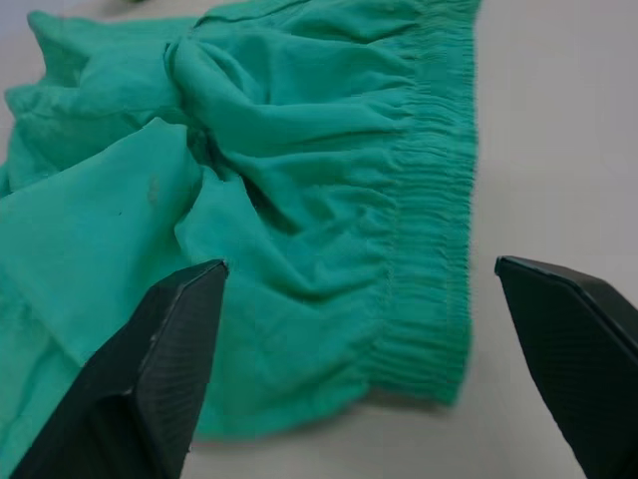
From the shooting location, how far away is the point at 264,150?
0.158m

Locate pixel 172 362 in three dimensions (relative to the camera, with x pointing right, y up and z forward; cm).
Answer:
(-2.4, -2.1, 6.5)

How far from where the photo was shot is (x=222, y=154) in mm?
163

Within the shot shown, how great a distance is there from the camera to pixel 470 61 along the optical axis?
0.585ft

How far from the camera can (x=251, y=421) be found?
11.3 cm

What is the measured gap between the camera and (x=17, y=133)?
0.207 metres

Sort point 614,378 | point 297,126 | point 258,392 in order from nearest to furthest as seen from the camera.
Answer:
point 614,378 → point 258,392 → point 297,126

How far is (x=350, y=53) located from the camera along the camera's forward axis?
0.592 ft

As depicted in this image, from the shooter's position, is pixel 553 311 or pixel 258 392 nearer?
pixel 553 311

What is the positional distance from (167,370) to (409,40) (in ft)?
0.599

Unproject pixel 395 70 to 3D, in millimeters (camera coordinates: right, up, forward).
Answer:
(34, 76, 177)

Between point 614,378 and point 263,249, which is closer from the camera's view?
point 614,378

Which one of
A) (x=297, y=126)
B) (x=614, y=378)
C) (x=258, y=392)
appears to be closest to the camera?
(x=614, y=378)

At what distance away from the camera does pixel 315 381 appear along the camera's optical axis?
10.8 cm

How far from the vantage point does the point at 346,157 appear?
146mm

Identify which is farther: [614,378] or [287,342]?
[287,342]

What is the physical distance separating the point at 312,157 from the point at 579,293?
102mm

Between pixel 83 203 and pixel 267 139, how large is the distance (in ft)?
0.231

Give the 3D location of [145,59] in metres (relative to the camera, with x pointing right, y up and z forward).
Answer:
(-0.077, 0.079, 0.172)

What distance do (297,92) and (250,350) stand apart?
0.120 metres

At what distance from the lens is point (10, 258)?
122mm

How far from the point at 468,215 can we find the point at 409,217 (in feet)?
0.079

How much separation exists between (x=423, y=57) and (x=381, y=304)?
0.125 meters
